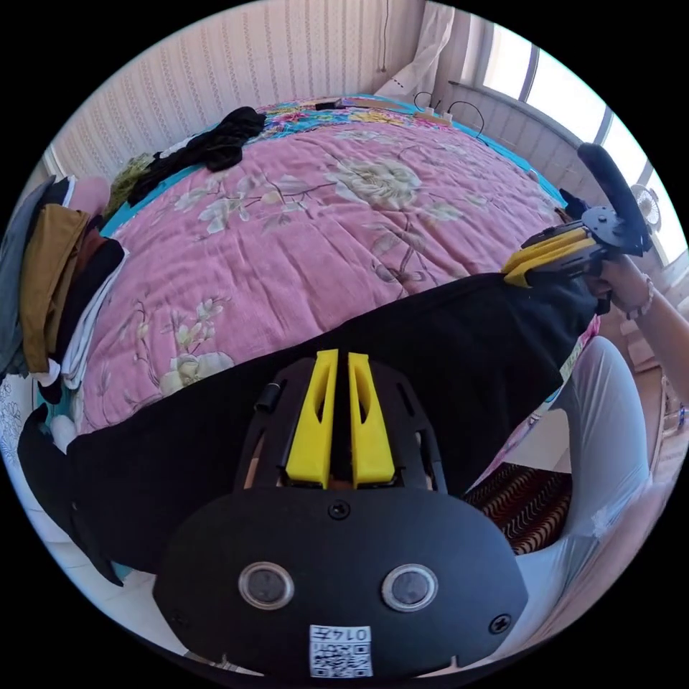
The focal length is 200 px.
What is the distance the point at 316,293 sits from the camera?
0.686 ft

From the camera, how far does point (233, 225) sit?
0.247 m

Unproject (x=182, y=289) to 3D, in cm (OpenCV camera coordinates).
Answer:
(-21.4, -8.1, 20.4)

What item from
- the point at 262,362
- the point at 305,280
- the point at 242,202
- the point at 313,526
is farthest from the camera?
the point at 242,202

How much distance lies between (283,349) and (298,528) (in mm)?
159

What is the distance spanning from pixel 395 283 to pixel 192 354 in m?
0.234

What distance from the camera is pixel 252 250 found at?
0.230 meters

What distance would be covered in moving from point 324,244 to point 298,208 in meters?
0.100

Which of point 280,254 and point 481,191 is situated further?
point 481,191

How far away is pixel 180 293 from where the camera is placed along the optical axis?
0.201 meters

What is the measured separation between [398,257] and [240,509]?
261 millimetres

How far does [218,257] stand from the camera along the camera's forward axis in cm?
22.5

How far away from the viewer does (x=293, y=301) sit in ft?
0.672

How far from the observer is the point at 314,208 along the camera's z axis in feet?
0.862

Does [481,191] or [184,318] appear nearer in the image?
[184,318]

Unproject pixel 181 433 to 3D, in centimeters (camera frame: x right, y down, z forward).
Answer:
(-16.5, 8.1, 15.0)

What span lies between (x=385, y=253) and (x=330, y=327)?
0.120 m

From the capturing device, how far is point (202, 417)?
157 millimetres

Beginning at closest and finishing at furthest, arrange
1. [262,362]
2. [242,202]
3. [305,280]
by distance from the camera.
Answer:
[262,362]
[305,280]
[242,202]

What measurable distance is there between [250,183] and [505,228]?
18.90 inches

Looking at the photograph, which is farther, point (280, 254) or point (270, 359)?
point (280, 254)

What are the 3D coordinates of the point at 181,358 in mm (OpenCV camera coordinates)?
(-178, 7, 175)

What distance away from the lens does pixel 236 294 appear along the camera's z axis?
0.677 ft
